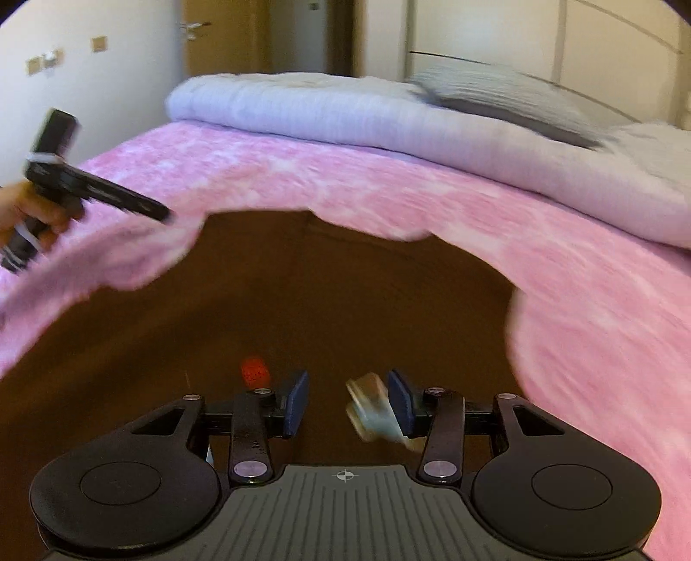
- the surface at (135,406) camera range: 16.4cm
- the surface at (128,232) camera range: 33.1cm
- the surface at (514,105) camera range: 42.3cm
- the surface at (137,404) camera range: 16.5cm
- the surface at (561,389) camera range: 18.1cm
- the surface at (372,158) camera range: 48.6cm
